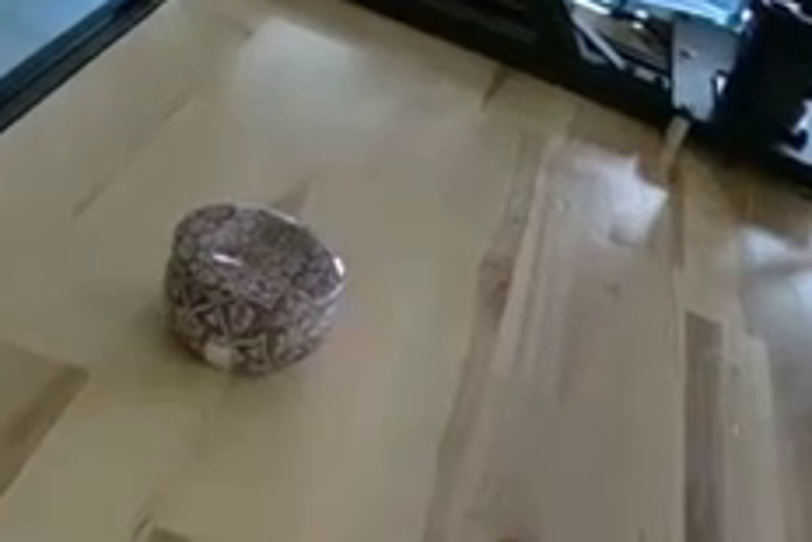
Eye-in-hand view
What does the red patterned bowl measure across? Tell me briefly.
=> About 6.1 cm, judging by the image.
